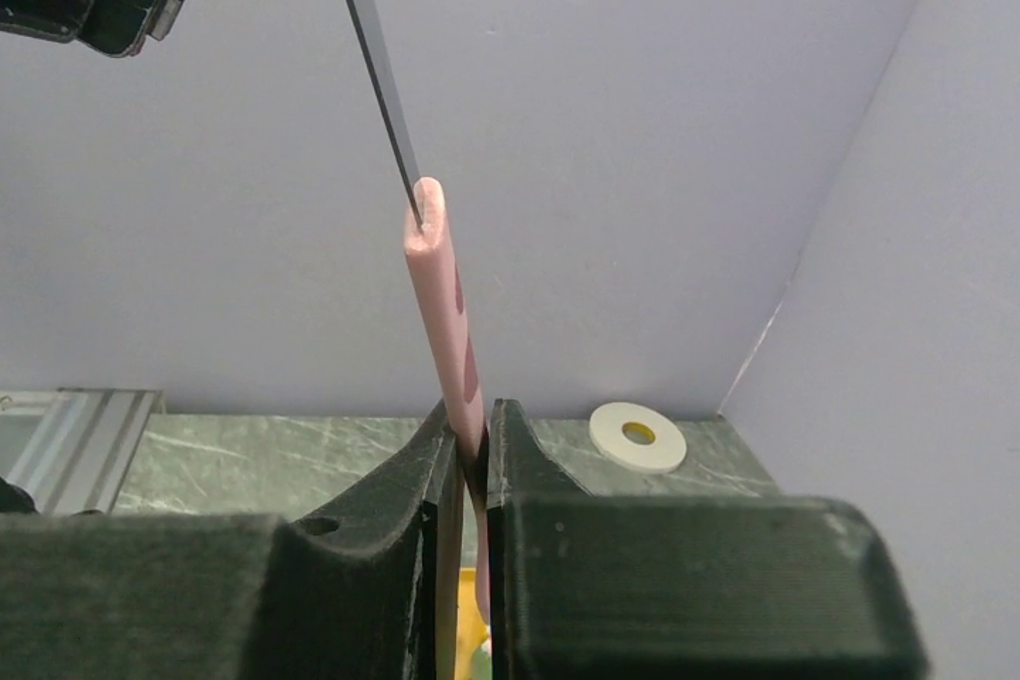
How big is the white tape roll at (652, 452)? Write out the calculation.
True size ≈ 11.8 cm
Edge pixels: (593, 415), (681, 459)
Size in pixels = √((681 - 593)² + (459 - 415)²) = 98 px
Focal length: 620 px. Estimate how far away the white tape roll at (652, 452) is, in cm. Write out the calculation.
Depth = focal length · true size / size in pixels = 620 · 11.8 / 98 = 74.7 cm
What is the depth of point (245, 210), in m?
0.575
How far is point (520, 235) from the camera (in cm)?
65.2
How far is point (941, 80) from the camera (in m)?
0.580
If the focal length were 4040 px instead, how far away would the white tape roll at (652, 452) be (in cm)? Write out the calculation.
Depth = focal length · true size / size in pixels = 4040 · 11.8 / 98 = 486.4 cm
